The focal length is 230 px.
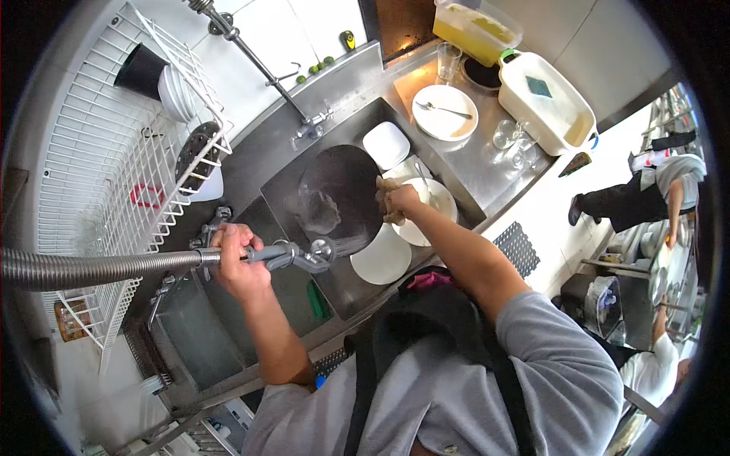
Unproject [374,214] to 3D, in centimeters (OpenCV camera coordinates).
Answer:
(5.9, -6.6, 78.4)

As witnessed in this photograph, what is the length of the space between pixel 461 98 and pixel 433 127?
0.619 ft

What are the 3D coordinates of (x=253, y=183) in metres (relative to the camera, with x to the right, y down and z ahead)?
(-0.370, -0.183, 0.770)

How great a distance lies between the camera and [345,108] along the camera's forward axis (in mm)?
756

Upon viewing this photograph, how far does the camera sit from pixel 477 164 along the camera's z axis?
0.672m

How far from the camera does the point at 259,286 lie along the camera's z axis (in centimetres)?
30.8

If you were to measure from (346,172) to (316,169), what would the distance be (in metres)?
0.169

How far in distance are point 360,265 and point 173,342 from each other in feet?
3.549

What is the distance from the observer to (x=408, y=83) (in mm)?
713

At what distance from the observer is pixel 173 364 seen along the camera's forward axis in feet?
2.672

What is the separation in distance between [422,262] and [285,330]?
1.954 ft

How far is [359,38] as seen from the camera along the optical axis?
530 mm

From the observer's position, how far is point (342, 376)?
0.950 feet

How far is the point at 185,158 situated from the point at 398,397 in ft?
1.461

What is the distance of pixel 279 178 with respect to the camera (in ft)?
2.619

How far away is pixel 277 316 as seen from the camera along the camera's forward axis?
0.347 metres

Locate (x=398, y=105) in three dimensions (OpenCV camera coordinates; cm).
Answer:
(15.0, -45.6, 73.0)

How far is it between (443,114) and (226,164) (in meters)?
0.777
